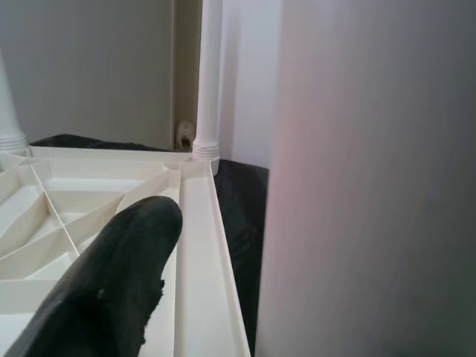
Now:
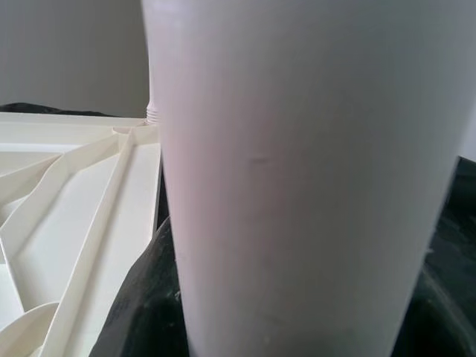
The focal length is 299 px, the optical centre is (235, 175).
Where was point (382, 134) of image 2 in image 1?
out of view
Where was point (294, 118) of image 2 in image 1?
out of view
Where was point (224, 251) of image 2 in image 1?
out of view
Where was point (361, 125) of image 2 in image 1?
out of view
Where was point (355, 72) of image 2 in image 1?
out of view
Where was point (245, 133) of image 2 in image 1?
out of view
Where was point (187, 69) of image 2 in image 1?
out of view
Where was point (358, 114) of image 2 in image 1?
out of view
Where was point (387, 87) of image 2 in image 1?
out of view
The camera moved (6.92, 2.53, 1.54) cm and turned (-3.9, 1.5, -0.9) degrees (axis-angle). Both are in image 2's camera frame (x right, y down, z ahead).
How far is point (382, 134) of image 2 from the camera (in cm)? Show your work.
Match in image 1: out of view, so can't triangulate
Depth ≈ 4.5 cm
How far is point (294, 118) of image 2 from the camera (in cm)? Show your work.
Match in image 1: out of view, so can't triangulate
Depth ≈ 4.4 cm
